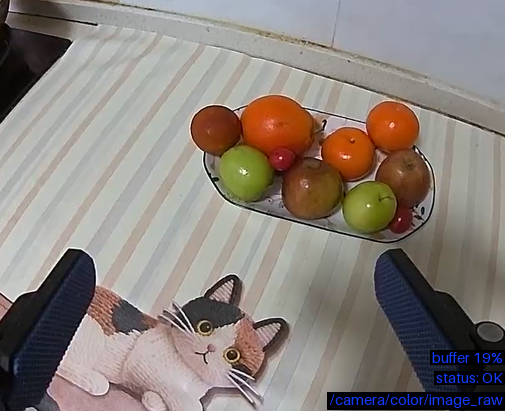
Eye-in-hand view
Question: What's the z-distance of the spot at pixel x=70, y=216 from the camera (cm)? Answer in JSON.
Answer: {"value_cm": 42.0}

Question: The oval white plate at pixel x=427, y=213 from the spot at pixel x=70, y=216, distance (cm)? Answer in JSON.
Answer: {"value_cm": 41.1}

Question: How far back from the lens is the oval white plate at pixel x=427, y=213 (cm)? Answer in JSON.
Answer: {"value_cm": 39.7}

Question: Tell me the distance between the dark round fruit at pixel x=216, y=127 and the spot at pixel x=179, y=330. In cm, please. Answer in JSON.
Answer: {"value_cm": 21.2}

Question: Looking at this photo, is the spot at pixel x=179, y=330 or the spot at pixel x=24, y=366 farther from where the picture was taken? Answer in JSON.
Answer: {"value": "spot at pixel x=179, y=330"}

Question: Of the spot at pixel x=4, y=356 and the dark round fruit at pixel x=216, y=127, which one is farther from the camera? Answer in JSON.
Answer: {"value": "dark round fruit at pixel x=216, y=127"}

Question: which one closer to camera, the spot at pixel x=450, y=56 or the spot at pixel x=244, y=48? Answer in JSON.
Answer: {"value": "spot at pixel x=450, y=56"}

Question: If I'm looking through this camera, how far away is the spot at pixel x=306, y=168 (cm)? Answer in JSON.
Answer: {"value_cm": 38.0}

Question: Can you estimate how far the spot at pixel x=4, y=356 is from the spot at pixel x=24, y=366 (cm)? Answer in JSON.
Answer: {"value_cm": 0.6}

